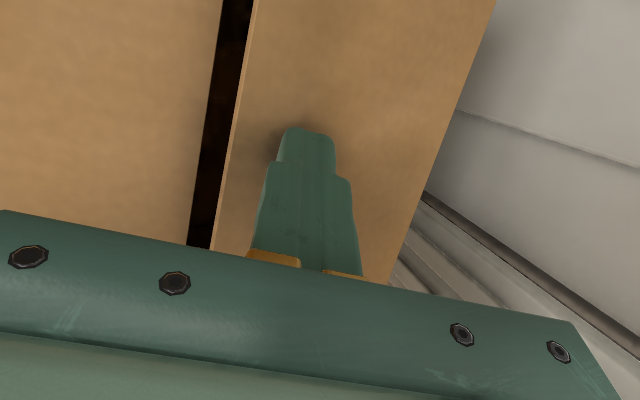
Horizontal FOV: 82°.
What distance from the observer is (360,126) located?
0.17 meters

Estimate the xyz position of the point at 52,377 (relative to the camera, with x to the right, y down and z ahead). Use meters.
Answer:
(-0.031, 0.020, 0.042)

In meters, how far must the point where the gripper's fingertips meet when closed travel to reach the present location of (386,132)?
0.05

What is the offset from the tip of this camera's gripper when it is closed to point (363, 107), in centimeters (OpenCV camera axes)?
(2.6, -2.2, 1.5)

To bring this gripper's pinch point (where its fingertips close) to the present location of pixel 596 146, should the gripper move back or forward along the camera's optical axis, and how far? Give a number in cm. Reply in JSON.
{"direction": "forward", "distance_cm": 9.6}

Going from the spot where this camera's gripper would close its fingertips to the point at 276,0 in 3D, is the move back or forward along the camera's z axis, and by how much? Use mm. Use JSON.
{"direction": "back", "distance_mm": 26}

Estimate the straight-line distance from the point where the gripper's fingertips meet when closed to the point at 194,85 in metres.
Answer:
0.05

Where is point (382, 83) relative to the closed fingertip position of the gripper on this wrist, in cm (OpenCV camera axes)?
(3.4, -3.3, 1.5)

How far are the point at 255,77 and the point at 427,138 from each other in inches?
4.16

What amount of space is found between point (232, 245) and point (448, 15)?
143mm

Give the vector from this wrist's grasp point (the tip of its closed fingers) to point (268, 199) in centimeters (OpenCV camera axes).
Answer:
(-0.8, 2.0, -4.9)

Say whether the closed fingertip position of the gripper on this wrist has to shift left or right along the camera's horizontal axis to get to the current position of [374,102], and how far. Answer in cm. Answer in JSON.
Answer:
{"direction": "right", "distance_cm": 3.1}

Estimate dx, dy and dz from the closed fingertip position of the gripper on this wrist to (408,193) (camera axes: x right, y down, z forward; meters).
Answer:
(0.057, 0.016, 0.061)

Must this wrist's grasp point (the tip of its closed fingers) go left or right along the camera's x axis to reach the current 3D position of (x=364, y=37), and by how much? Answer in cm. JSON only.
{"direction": "right", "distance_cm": 2.4}

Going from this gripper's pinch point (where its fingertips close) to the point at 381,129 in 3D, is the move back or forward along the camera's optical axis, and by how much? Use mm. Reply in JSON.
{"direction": "forward", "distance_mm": 27}

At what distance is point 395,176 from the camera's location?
0.20m

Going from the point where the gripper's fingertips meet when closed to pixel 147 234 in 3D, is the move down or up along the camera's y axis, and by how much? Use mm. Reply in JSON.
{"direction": "down", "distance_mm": 36}

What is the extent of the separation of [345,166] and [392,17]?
0.218 ft

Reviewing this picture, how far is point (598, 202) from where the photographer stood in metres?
0.25

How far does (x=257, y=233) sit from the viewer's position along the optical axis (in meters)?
0.09
